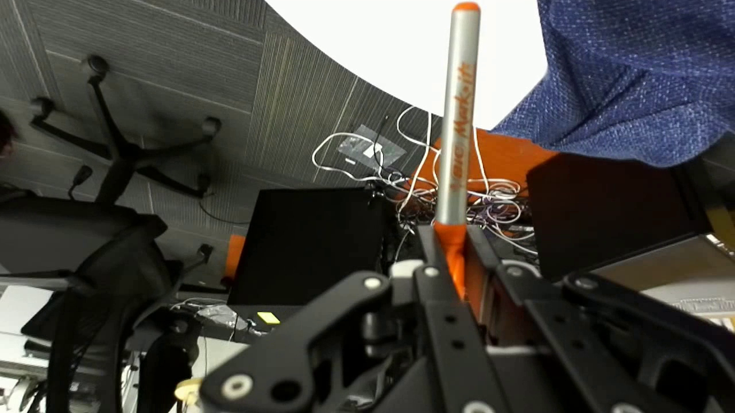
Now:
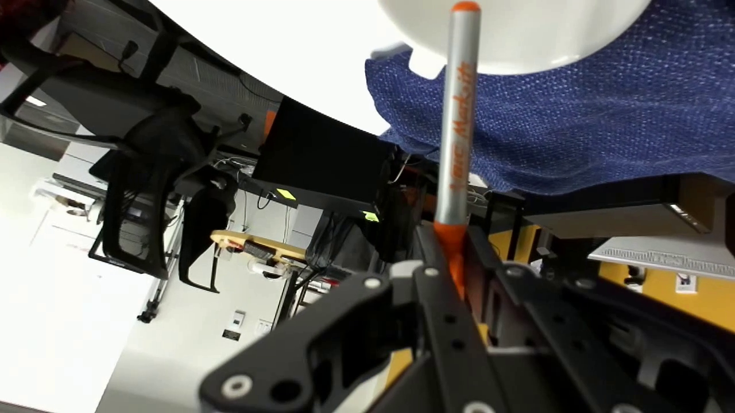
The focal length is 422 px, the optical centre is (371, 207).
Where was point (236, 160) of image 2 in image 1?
[193, 302]
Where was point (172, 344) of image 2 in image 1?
out of view
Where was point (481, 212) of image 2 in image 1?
hidden
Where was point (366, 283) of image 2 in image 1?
on the gripper
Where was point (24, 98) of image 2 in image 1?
out of view
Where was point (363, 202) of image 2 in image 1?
hidden
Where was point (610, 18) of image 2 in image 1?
out of view
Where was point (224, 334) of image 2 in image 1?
out of view
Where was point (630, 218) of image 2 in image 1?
[662, 262]
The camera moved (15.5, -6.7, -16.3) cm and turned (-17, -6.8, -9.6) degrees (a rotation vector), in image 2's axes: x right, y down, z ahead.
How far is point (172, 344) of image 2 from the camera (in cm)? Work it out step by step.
Same point in image 1: out of view, so can't triangulate
Depth ≈ 374.9 cm
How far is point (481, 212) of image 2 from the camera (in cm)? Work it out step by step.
Same point in image 1: hidden, so can't triangulate
Depth ≈ 274.4 cm
